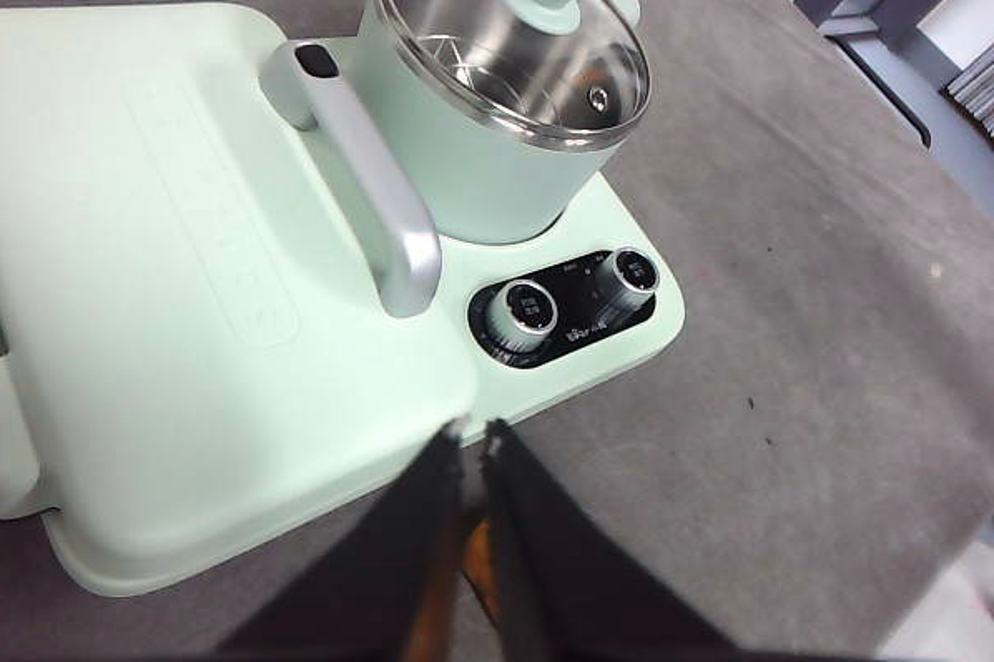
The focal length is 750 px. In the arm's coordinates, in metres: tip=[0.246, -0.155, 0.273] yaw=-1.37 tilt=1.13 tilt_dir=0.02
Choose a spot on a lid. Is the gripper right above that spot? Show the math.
Lid: pixel (501, 20)
Spot straight below the gripper: below the picture
Gap right in the picture ≈ 0.045 m
Gap up in the picture ≈ 0.292 m
Picture right, in the arm's axes = (cos(yaw), sin(yaw)) = (cos(-1.37), sin(-1.37)) = (0.199, -0.980)
Picture up, in the arm's axes = (-sin(yaw), cos(yaw)) = (0.980, 0.199)
Move = gap right × picture right + gap up × picture up = 0.045 × (0.199, -0.980) + 0.292 × (0.980, 0.199) = (0.295, 0.014) m
New position = tip + move = (0.246, -0.155) + (0.295, 0.014) = (0.541, -0.141) m
Distance to move = √(0.295² + 0.014²) = 0.295 m
Lined up (within 0.02 m)? 0.295 ≥ 0.02, so no
